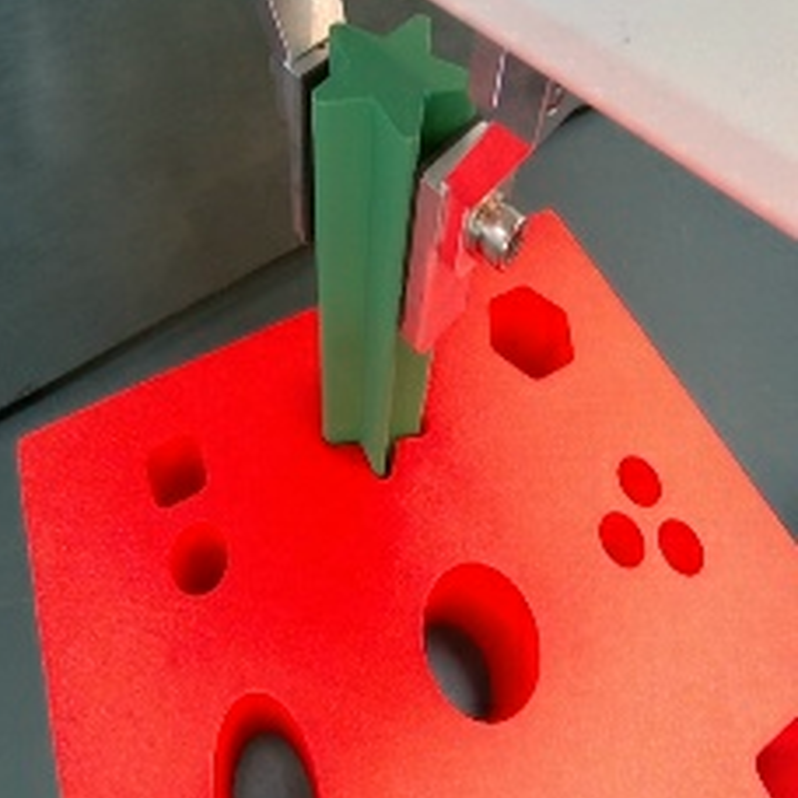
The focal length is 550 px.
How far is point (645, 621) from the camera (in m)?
0.166
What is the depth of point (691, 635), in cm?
16.5
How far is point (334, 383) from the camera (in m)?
0.162
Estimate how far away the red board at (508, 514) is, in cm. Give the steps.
Actual span ≈ 24.3 cm
Edges: (29, 514), (771, 514)
Apparent span = 771 - 29 = 742 px
Depth = focal length * actual span / apparent span = 550 * 24.3 / 742 = 18.0 cm
